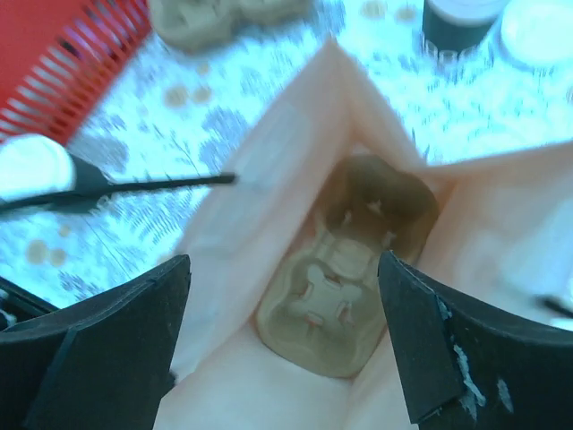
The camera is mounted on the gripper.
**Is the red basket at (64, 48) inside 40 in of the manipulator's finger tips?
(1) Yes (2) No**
(1)

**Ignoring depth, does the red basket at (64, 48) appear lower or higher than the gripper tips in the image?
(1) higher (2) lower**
(1)

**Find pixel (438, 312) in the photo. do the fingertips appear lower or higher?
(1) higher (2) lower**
(1)

